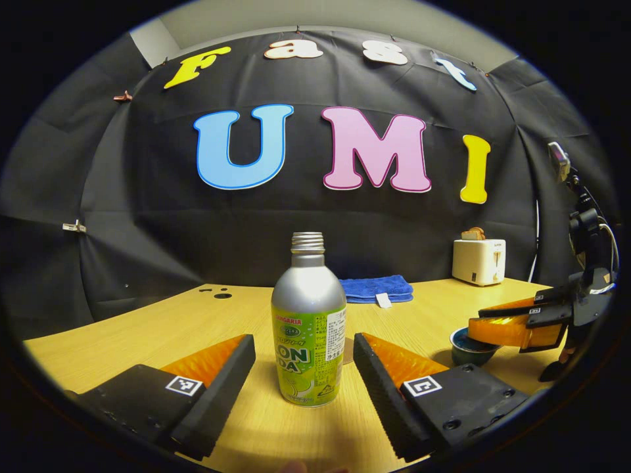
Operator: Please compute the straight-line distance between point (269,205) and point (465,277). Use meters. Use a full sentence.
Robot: A straight line from point (269,205) to point (465,277) would be 0.755 meters long.
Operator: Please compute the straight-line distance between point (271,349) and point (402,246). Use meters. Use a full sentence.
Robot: A straight line from point (271,349) to point (402,246) would be 0.554 meters long.
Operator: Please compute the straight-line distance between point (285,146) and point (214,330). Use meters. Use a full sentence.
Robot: A straight line from point (285,146) to point (214,330) would be 0.601 meters long.
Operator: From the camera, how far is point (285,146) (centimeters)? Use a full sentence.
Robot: From the viewpoint of this photo, point (285,146) is 59.5 centimeters away.
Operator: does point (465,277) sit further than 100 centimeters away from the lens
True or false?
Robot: false
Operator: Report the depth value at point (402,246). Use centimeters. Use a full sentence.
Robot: Measured from the camera, point (402,246) is 67.5 centimeters away.
